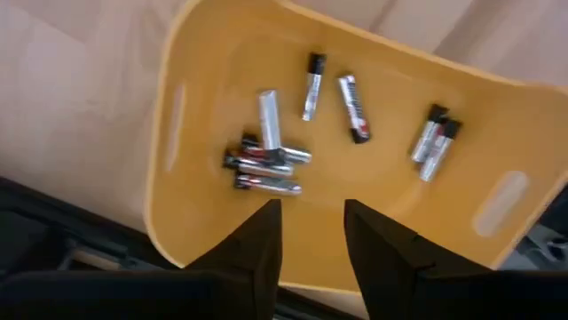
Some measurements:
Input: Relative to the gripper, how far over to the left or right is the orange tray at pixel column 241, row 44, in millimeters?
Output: About 38 mm to the left.
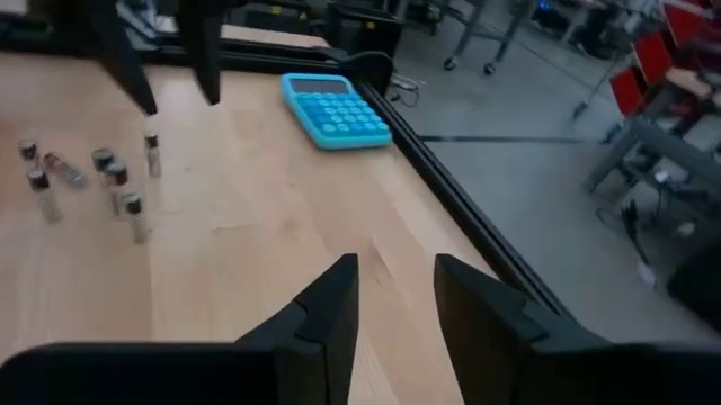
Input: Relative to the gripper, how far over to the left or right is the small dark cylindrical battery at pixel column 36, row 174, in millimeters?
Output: About 235 mm to the left.
